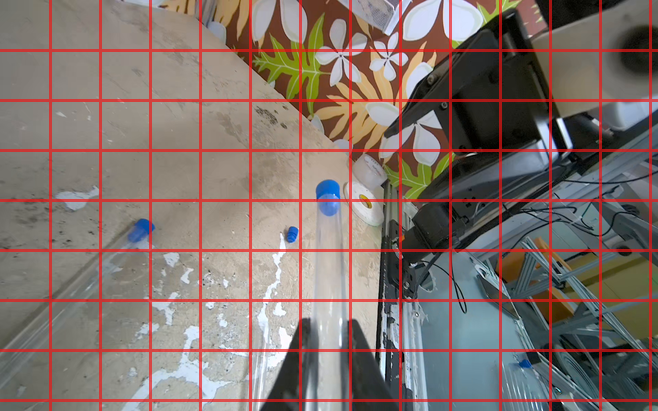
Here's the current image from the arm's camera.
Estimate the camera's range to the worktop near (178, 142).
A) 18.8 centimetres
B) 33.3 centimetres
B
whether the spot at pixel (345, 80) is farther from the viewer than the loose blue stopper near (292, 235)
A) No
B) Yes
B
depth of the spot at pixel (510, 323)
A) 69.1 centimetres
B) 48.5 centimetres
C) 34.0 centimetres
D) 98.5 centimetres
A
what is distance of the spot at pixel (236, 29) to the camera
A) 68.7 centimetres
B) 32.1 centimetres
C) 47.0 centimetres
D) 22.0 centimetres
A
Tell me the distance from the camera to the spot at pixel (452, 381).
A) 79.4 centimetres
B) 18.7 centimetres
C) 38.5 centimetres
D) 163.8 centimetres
C
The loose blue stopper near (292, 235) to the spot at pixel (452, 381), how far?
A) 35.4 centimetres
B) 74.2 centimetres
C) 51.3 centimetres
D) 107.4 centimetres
A
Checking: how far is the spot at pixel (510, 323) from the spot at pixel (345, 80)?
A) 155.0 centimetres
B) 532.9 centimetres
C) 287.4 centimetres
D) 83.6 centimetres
D
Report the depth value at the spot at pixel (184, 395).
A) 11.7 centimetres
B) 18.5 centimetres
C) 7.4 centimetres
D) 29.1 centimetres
B
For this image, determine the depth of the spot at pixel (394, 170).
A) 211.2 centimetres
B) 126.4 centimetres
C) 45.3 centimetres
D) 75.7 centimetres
D
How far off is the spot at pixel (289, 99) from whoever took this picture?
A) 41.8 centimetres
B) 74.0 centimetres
B
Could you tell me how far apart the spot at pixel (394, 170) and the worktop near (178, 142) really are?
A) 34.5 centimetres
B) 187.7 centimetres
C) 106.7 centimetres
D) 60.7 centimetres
D
